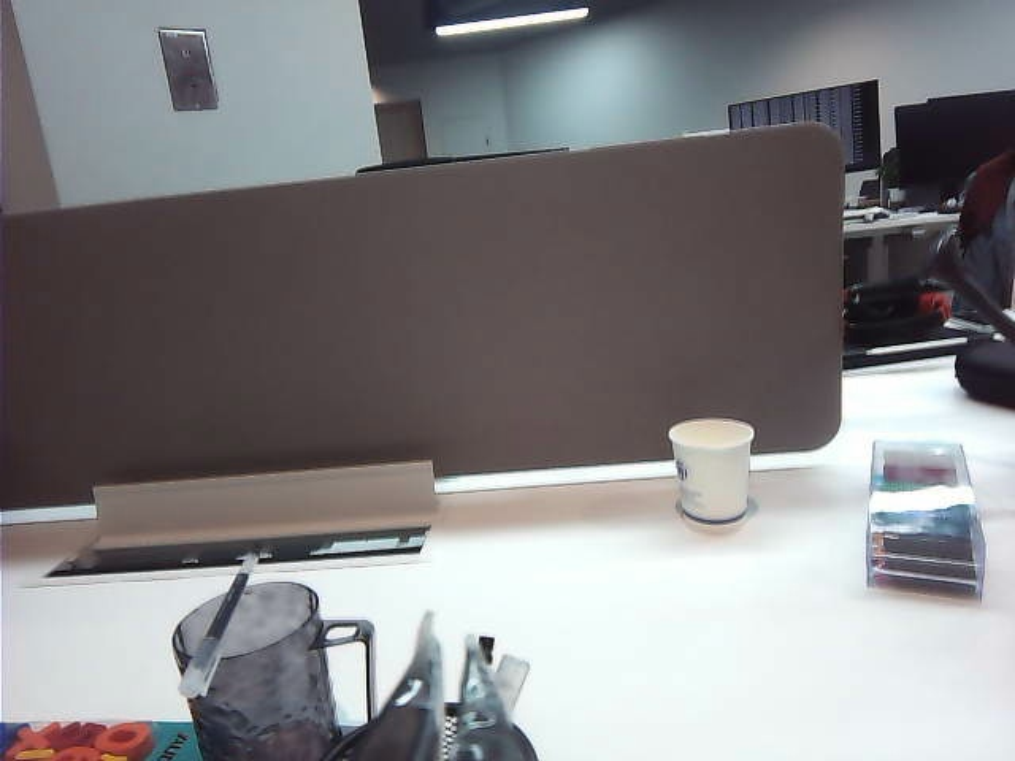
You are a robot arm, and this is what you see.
- Planning a pinch grasp: is the paper cup narrower than the 30 mm finger gap?
- no
- What's the z-distance of the paper cup from the camera, in millimeters? Roughly is fine.
- 622 mm
- I'm curious how long the paper cup is. Measure in millimeters. Roughly is fine.
- 95 mm
